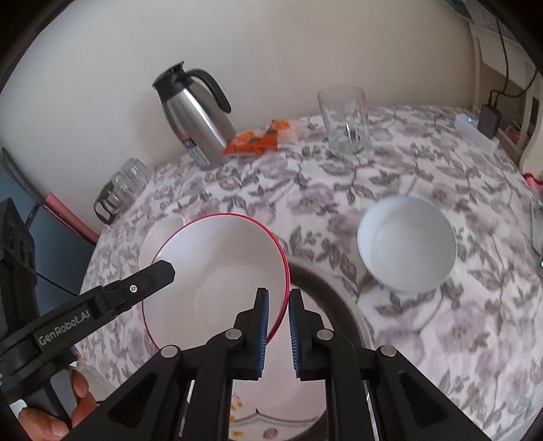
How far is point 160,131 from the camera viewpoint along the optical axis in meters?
0.546

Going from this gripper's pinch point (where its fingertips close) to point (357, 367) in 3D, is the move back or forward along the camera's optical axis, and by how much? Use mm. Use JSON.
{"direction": "back", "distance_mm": 71}

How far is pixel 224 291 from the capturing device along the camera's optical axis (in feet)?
0.593

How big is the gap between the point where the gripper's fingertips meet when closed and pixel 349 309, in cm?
7.8

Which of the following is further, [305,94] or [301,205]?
[305,94]

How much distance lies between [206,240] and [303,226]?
0.533 feet

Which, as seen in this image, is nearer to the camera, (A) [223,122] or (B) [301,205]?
(B) [301,205]

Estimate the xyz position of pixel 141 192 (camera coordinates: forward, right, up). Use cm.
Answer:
(57.0, -43.9, 15.3)

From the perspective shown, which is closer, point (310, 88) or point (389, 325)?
point (389, 325)

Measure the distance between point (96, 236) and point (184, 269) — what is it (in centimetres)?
170.8

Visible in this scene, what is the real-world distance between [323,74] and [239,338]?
54.7 centimetres

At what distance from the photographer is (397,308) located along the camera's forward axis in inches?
7.76

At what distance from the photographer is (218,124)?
0.408 metres

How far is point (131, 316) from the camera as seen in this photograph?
0.337 metres

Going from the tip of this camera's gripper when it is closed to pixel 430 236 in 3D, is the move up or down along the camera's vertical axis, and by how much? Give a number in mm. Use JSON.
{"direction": "up", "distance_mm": 40}

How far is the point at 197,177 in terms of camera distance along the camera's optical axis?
491mm

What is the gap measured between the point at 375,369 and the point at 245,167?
0.434 m

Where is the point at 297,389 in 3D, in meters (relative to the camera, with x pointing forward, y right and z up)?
(0.160, 0.021, -0.142)

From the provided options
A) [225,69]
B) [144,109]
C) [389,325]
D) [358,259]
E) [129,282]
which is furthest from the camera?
[144,109]

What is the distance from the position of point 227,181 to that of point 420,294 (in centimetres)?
40.0

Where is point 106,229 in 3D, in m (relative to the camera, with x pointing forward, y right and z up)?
(0.610, -0.648, 0.038)

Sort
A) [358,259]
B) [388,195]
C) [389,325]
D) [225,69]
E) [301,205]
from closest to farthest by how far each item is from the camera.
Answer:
1. [389,325]
2. [358,259]
3. [388,195]
4. [301,205]
5. [225,69]

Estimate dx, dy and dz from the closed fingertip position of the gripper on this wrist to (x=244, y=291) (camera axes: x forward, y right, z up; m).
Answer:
(0.045, -0.027, -0.008)

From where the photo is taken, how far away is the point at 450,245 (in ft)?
0.531

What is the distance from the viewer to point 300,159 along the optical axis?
0.372 meters

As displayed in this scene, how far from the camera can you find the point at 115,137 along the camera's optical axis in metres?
0.544

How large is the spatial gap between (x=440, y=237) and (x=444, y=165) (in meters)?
0.183
